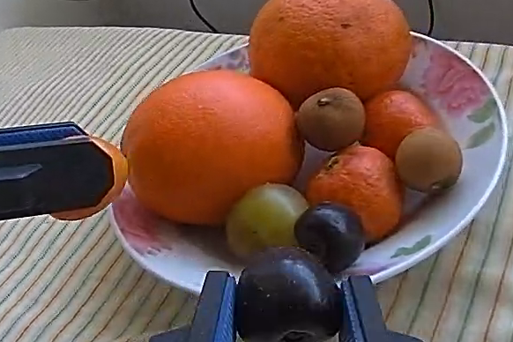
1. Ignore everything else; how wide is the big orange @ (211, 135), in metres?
about 0.072 m
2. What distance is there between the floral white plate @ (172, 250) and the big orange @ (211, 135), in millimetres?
about 49 mm
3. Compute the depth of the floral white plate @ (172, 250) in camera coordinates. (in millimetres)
about 211 mm
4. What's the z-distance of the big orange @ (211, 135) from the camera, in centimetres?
about 20.1 cm
